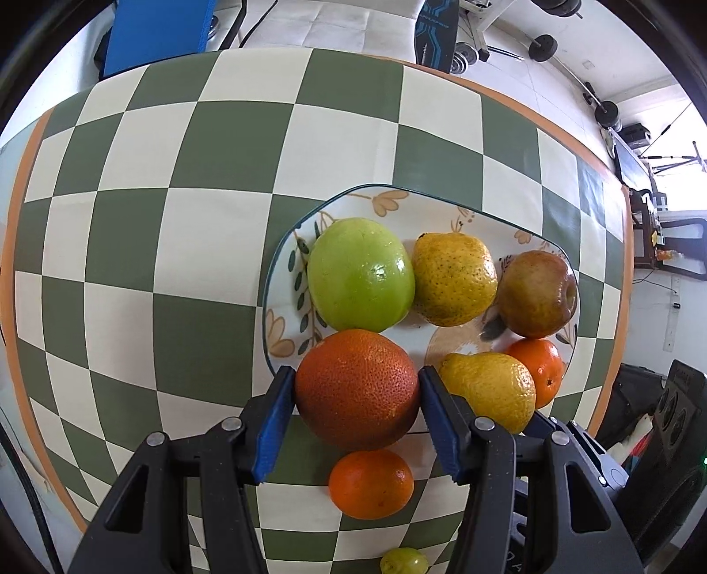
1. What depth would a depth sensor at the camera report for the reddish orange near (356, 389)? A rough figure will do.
9 centimetres
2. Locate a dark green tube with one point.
No dark green tube in this image
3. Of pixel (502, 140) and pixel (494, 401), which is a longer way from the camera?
Pixel (502, 140)
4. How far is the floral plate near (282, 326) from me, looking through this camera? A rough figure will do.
15 centimetres
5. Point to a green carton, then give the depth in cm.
Not visible
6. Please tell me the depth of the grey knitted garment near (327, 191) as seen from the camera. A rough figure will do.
Not in the image
